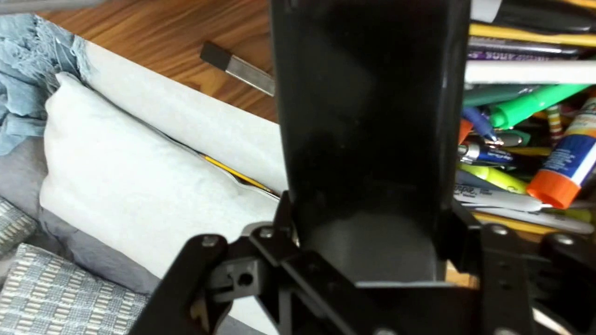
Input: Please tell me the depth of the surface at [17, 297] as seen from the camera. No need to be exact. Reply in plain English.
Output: 30 in, roughly.
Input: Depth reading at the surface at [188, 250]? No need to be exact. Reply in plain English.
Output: Maybe 4 in.
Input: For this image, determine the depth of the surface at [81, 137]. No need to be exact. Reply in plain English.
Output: The camera is 27 in from the surface at [81, 137].
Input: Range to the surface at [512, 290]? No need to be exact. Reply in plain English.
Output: Close to 3 in.
